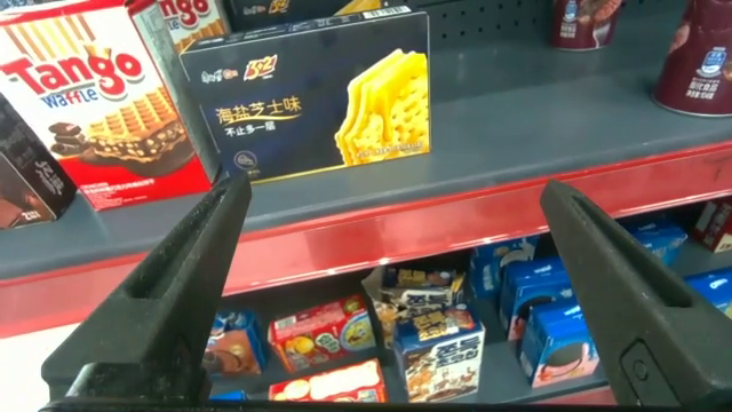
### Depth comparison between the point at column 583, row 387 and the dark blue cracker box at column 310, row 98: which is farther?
point at column 583, row 387

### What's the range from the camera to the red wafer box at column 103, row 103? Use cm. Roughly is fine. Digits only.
24

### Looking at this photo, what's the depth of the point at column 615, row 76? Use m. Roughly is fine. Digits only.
0.37

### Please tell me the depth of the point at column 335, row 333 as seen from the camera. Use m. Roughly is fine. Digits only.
0.54

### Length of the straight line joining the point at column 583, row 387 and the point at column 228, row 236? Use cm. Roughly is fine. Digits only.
57

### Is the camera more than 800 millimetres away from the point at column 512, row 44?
No

